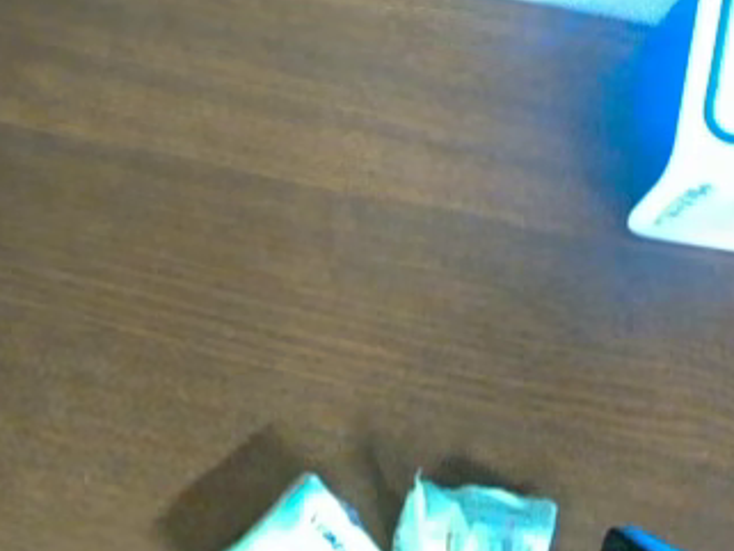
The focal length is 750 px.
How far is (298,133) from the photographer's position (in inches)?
16.55

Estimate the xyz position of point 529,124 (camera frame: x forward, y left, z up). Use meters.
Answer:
(0.453, -0.090, 0.086)

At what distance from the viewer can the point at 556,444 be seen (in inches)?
15.30

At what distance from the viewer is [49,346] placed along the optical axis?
35.0 cm

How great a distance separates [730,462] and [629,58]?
0.782 ft

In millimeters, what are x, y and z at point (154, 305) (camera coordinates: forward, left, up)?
(369, 109, -15)

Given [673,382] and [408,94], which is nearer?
[673,382]

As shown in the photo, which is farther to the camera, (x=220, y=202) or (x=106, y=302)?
(x=220, y=202)

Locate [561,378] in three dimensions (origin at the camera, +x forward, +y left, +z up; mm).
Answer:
(402, -97, -53)

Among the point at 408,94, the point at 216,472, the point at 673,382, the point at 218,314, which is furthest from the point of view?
the point at 408,94

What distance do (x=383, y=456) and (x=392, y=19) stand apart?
10.17 inches

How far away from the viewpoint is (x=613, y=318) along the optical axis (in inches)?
16.53

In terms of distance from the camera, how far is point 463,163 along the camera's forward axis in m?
0.43

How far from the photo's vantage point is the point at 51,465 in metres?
0.33

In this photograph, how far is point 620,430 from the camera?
399 millimetres

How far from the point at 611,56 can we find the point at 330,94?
0.569ft

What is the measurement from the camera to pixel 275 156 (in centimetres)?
41.2

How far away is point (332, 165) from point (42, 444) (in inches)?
8.39

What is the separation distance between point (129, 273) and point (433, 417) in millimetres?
171

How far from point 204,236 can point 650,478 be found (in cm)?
25.6

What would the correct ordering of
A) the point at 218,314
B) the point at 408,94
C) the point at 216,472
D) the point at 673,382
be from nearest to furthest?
the point at 216,472, the point at 218,314, the point at 673,382, the point at 408,94

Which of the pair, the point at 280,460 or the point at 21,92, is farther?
the point at 21,92

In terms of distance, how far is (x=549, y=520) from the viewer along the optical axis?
1.166 ft
